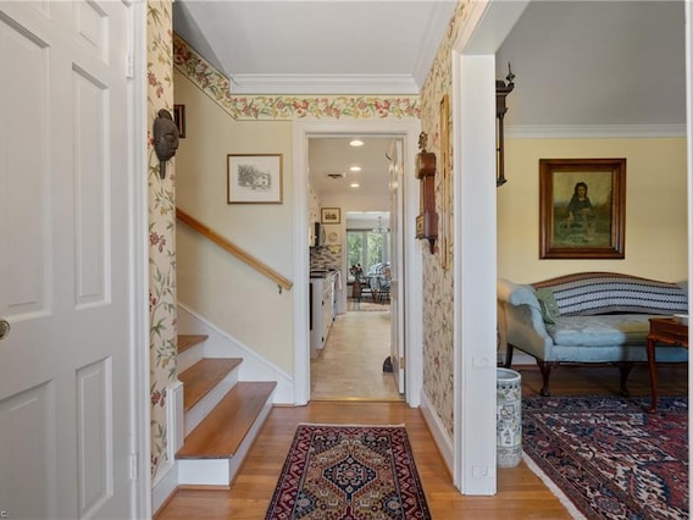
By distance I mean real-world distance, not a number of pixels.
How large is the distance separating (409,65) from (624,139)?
2.70m

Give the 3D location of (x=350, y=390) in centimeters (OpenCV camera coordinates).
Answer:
(4, 109, 304)

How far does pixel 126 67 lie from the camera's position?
1383mm

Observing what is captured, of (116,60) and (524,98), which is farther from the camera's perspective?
(524,98)

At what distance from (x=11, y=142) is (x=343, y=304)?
22.2 feet

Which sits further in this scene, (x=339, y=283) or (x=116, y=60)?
(x=339, y=283)

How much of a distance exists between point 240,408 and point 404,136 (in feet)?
7.25

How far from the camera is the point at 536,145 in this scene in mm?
3716

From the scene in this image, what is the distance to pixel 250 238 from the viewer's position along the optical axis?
9.14 feet

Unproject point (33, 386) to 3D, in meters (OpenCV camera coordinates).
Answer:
(-0.84, 0.34, 1.00)

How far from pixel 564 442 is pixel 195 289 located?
264 cm

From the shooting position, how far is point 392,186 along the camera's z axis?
3438mm

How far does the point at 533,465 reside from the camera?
190 centimetres

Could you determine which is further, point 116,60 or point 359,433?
point 359,433

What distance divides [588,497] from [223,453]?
1.69m

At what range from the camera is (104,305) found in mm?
1270

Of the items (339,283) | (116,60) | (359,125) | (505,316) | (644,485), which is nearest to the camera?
(116,60)

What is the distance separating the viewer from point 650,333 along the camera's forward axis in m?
2.50

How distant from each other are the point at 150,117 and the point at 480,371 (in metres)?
1.80

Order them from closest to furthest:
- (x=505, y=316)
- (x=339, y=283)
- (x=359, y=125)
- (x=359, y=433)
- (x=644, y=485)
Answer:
(x=644, y=485), (x=359, y=433), (x=359, y=125), (x=505, y=316), (x=339, y=283)

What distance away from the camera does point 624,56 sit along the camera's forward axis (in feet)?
7.93

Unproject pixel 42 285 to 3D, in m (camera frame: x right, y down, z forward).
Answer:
(-0.85, 0.07, 1.03)

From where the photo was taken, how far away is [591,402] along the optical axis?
106 inches
